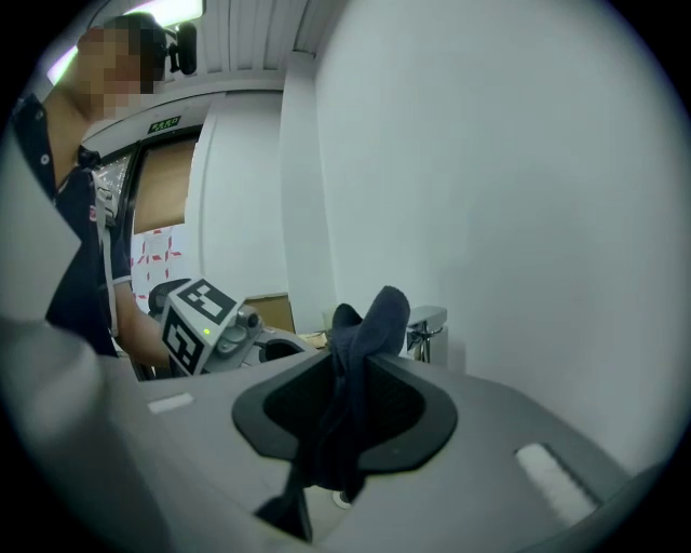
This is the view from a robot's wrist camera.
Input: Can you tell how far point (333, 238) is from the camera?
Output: 64.8 centimeters
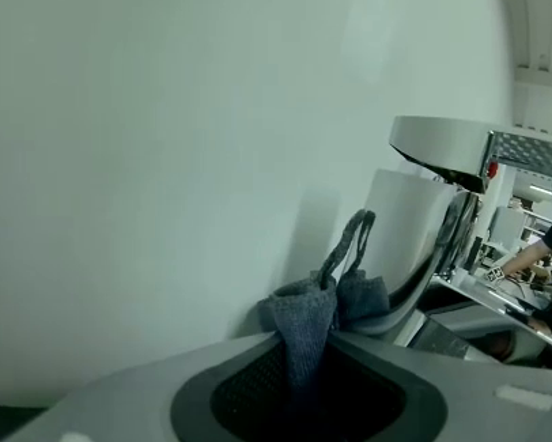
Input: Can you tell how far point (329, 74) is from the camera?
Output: 10.4 centimeters
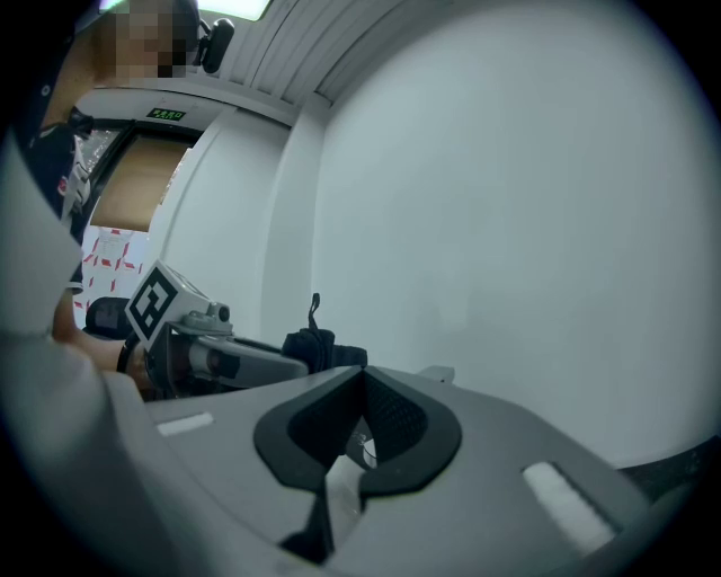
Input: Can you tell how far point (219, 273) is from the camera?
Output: 67.7 centimeters
